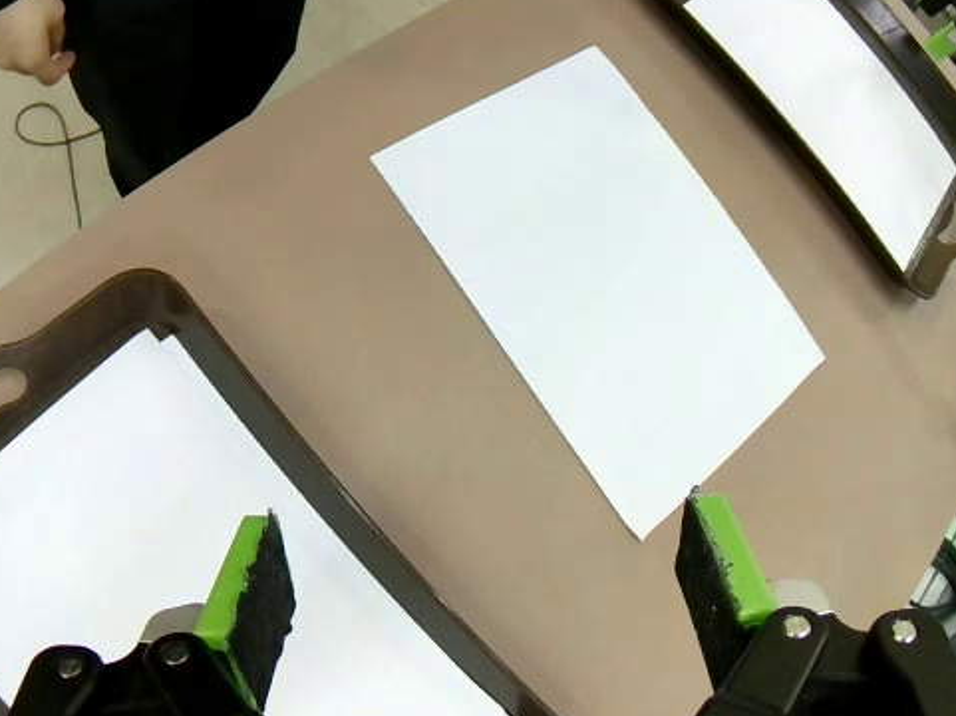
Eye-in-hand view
Input: how far away is the white paper sheet near (599, 259) from the camera in this shot
A: 91 centimetres
B: 24 centimetres
C: 47 centimetres
D: 176 centimetres
Output: C: 47 centimetres
Input: Can you estimate how long the white paper sheet near (599, 259) is?
A: 29 centimetres
B: 14 centimetres
C: 62 centimetres
Output: A: 29 centimetres
